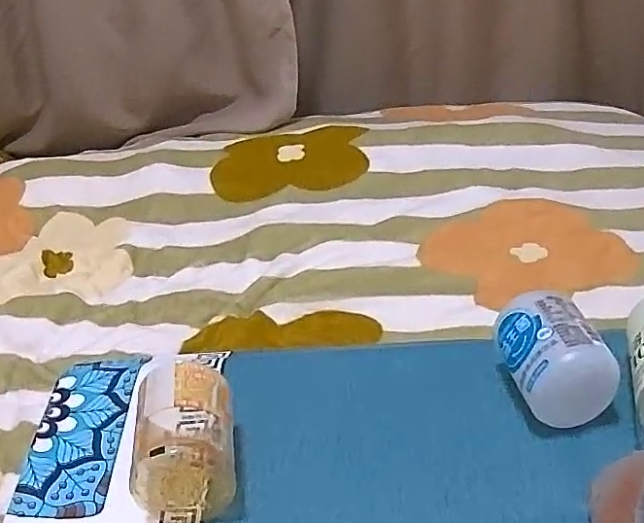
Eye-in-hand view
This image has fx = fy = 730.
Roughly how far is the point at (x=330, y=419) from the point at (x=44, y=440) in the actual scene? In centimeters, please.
19.7
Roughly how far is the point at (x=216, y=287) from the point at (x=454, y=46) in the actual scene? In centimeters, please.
86.0
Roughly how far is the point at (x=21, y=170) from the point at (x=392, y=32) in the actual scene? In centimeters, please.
80.4
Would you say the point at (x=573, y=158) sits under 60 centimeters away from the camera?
no
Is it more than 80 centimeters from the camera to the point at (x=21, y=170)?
yes
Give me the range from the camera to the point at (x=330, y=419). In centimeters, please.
45.7
